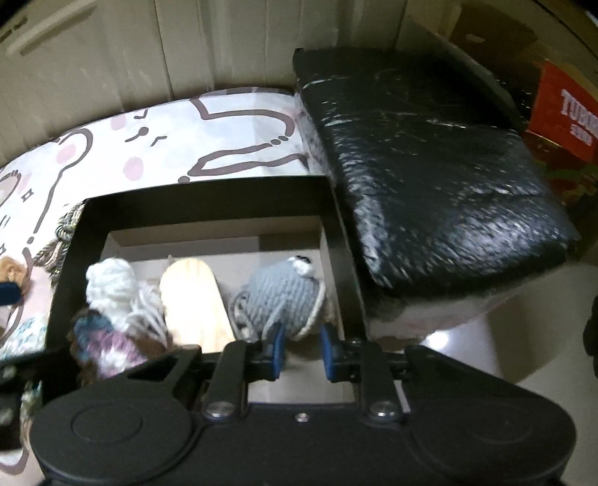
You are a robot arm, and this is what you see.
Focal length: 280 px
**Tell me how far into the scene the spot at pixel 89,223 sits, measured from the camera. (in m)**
approx. 0.178 m

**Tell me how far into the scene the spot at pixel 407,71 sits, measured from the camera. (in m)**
approx. 0.282 m

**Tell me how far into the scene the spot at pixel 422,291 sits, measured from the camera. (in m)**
approx. 0.162 m

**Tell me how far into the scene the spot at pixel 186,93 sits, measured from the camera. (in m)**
approx. 0.376 m

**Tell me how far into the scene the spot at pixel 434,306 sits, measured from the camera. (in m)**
approx. 0.175 m

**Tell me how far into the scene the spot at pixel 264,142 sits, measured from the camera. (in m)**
approx. 0.322 m

